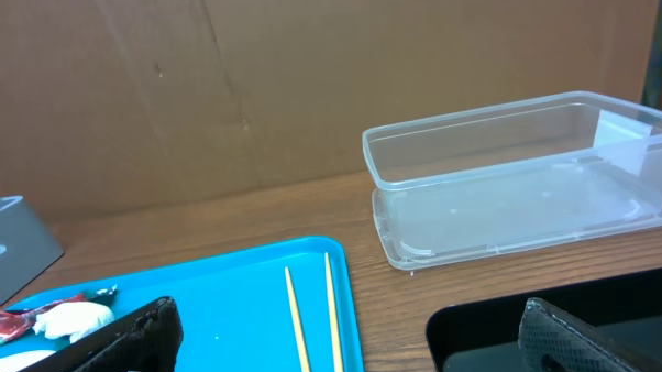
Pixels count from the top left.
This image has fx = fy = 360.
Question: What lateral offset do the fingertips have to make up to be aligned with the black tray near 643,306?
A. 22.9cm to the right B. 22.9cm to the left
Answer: A

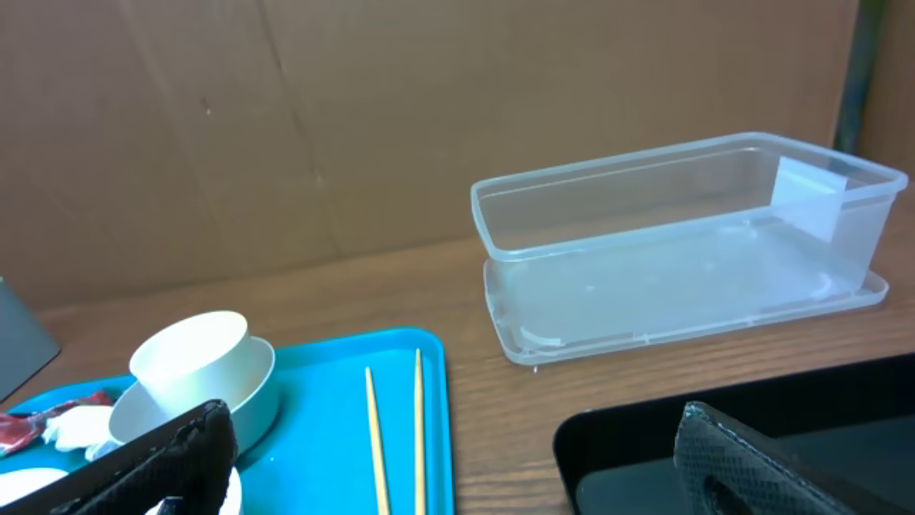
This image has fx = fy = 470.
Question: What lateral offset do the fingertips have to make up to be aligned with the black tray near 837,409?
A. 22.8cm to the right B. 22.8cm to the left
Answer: A

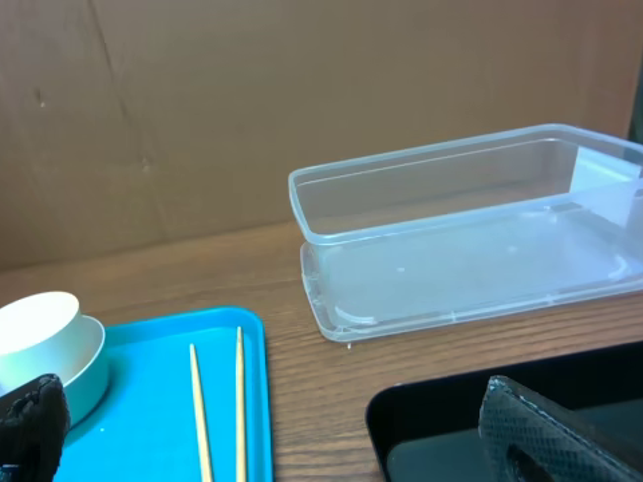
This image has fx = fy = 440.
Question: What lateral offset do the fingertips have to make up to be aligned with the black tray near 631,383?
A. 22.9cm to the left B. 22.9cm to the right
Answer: B

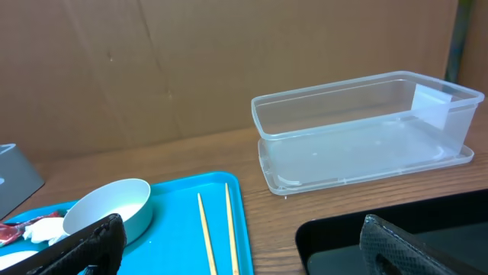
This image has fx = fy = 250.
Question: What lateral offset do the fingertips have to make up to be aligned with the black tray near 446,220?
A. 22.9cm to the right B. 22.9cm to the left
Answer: A

